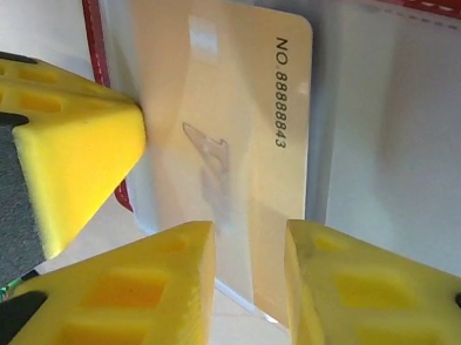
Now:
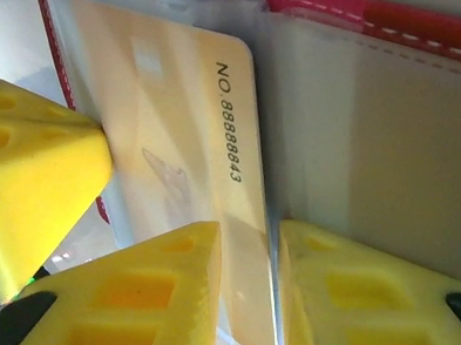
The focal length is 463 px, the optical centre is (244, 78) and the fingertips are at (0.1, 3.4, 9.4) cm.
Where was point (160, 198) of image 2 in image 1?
[195, 170]
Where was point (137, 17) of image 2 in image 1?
out of view
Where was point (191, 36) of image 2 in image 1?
[252, 14]
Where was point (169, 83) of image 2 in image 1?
[223, 58]
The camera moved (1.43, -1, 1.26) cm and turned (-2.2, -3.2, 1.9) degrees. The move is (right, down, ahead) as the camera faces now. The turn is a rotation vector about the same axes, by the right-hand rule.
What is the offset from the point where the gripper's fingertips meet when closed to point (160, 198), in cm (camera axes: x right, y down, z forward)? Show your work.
Same point in image 1: (195, 170)
Lens distortion: small
With the camera's turn undone = (195, 170) rotated by (2.2, 3.2, -1.9) degrees = (224, 152)
Parallax in x = 224 - 160 = 64 px
Pixels from centre = 224 - 244 = -20 px
Depth = (focal length · move right - pixels from centre · move ahead) / parallax = (463 · 1.43 - (-20) · 1.26) / 64 = (662.09 - (-25.2)) / 64 = 687.29 / 64 = 10.7 cm
Right of the camera = (x - centre x) · depth / focal length = (160 - 244) · 10.7 / 463 = -1.9 cm
Down from the camera = (y - centre y) · depth / focal length = (198 - 78) · 10.7 / 463 = 2.8 cm
Offset = (right, down, depth) - fingertips = (-1.9, 2.8, 10.7) - (0.1, 3.4, 9.4) = (-2.0, -0.6, 1.3) cm
If I closed now, would that point be between the fingertips? maybe
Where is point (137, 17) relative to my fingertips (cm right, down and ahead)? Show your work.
Same point in image 1: out of view, so can't triangulate
Depth ≈ 8.9 cm
Right of the camera = (x - centre x) · depth / focal length = (137 - 244) · 8.9 / 463 = -2.1 cm
Down from the camera = (y - centre y) · depth / focal length = (17 - 78) · 8.9 / 463 = -1.2 cm
Offset = (right, down, depth) - fingertips = (-2.1, -1.2, 8.9) - (0.1, 3.4, 9.4) = (-2.2, -4.6, -0.5) cm
If I closed now, would that point be between the fingertips? no
